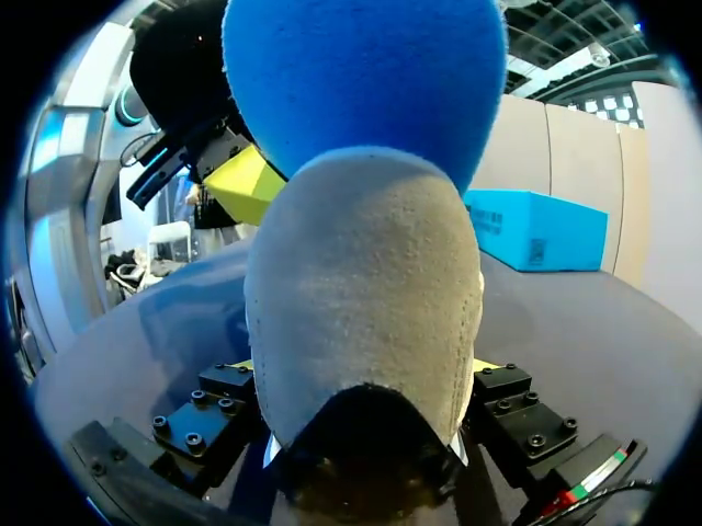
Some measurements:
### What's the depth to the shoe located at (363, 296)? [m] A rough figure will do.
0.05 meters

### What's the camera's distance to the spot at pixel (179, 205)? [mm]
1495 millimeters

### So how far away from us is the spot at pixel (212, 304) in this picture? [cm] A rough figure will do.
23 centimeters

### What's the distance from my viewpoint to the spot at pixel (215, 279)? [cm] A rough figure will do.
30 centimeters

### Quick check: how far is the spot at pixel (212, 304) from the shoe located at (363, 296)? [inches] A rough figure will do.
10 inches

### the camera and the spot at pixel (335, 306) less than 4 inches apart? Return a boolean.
True

